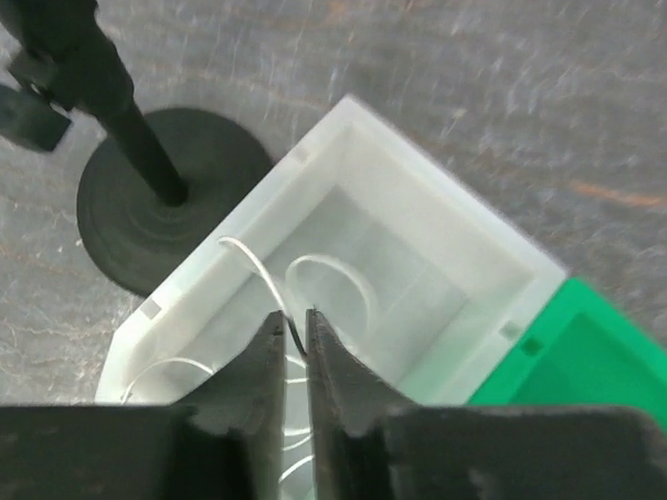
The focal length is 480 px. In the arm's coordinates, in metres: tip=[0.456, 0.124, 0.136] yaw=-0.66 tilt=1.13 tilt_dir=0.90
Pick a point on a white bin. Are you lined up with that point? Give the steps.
White bin: pixel (427, 280)
Going straight down, the gripper lands at: (291, 349)
Gap right in the picture: about 0.076 m
Gap up in the picture: about 0.037 m
Picture right, in the arm's axes = (cos(yaw), sin(yaw)) = (cos(-0.66), sin(-0.66)) = (0.790, -0.613)
Picture up, in the arm's axes = (-sin(yaw), cos(yaw)) = (0.613, 0.790)
Move = gap right * picture right + gap up * picture up = 0.076 * (0.790, -0.613) + 0.037 * (0.613, 0.790) = (0.083, -0.017) m
Goal = tip + move = (0.456, 0.124) + (0.083, -0.017) = (0.539, 0.107) m
Length of the move = sqrt(0.083^2 + (-0.017)^2) = 0.085 m
Lined up (within 0.02 m)? 0.085 >= 0.02, so no
